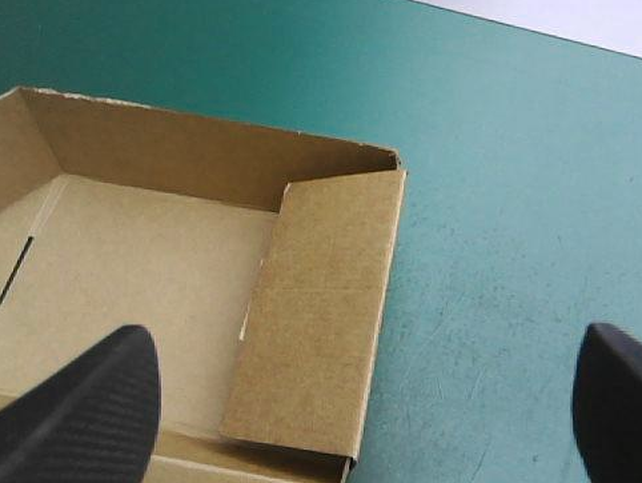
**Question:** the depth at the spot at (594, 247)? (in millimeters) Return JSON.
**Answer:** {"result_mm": 514}

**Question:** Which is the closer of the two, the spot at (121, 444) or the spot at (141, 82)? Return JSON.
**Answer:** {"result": "spot at (121, 444)"}

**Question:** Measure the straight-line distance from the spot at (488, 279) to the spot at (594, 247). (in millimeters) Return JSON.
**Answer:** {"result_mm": 91}

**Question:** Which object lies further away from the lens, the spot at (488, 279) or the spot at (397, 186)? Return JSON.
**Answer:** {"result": "spot at (488, 279)"}

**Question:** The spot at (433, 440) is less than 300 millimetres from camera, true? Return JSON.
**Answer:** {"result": false}

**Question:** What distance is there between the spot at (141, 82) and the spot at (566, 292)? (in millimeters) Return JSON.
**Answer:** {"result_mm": 409}

